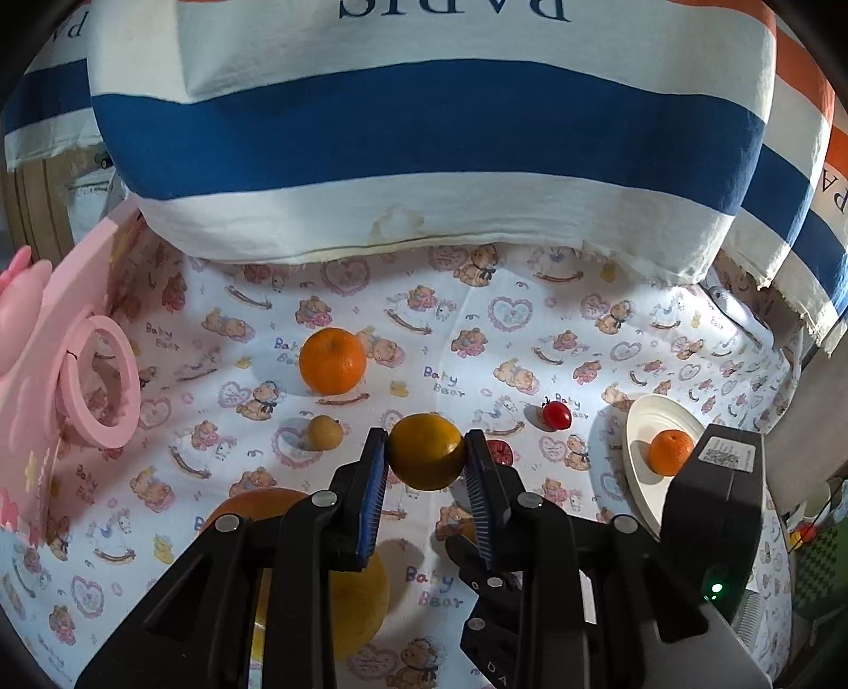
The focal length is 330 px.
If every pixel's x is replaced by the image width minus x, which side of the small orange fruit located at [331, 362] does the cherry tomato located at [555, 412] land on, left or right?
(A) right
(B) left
B

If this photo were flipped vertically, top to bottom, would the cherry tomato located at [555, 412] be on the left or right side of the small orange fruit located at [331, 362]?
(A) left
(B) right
B

